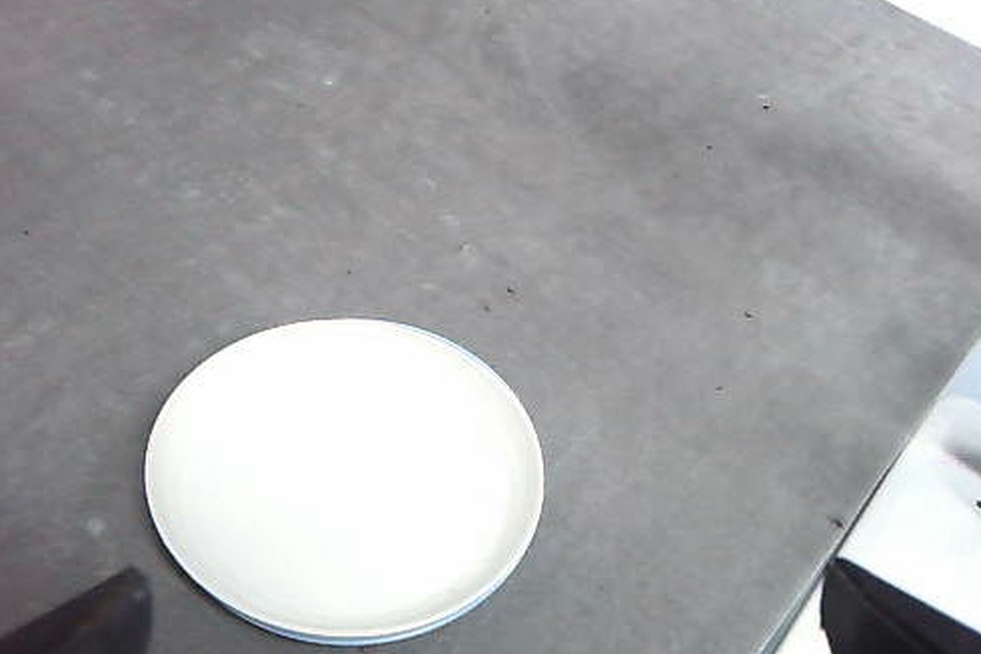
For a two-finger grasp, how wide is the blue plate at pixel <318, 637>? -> 20.9 cm
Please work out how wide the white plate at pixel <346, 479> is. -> 20.9 cm
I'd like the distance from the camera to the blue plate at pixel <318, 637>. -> 43.3 cm
